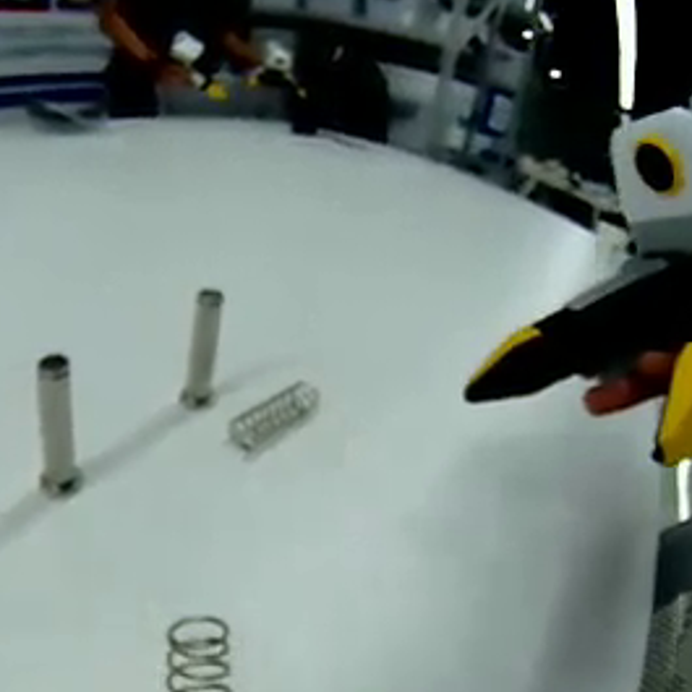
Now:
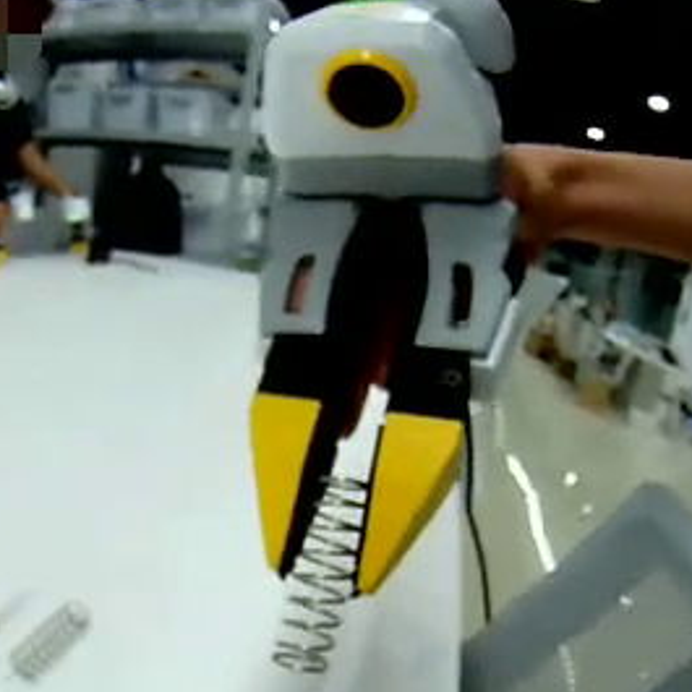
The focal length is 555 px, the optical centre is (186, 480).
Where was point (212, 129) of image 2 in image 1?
[423, 24]
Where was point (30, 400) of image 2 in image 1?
[248, 225]
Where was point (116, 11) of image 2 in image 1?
out of view
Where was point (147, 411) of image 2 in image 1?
[368, 253]
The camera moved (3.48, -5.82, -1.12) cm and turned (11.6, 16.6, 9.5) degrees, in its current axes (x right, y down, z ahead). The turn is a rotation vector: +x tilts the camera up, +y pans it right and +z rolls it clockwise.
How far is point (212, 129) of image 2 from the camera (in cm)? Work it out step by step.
In image 1: (423, 24)
Lens distortion: too large to triangulate
Depth by eye ≈ 216.1 cm
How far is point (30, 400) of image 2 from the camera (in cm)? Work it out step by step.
In image 1: (248, 225)
Lens distortion: too large to triangulate
Depth by eye ≈ 54.7 cm
